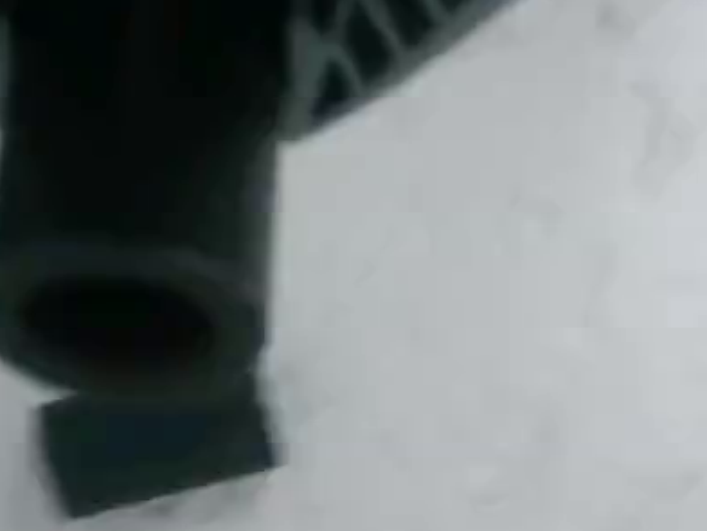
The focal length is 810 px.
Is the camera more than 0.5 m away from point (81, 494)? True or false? False
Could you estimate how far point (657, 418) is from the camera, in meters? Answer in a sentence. The estimated depth of point (657, 418) from the camera is 0.254 m.
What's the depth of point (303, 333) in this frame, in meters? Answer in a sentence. From the lens, point (303, 333) is about 0.261 m away.
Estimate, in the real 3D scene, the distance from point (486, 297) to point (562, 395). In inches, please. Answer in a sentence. Measured in 3D, the distance from point (486, 297) to point (562, 395) is 1.5 in.
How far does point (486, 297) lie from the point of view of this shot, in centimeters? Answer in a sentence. From the viewpoint of this photo, point (486, 297) is 25.7 cm away.
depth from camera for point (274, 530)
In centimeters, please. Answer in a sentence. The range from the camera to point (274, 530) is 26.3 cm.
